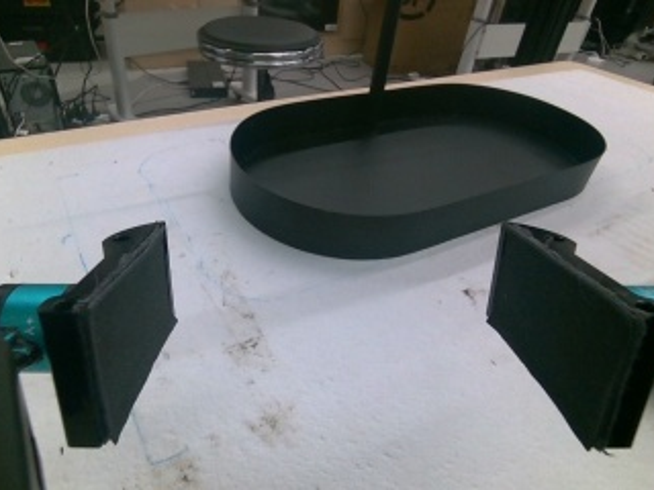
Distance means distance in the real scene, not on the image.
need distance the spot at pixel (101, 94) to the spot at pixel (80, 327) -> Estimated: 204.1 cm.
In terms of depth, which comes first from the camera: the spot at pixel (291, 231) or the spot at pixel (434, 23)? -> The spot at pixel (291, 231) sits closer.
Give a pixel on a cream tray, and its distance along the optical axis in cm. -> This photo doesn't show any cream tray.
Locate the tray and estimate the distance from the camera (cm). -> (319, 217), 23.4 cm
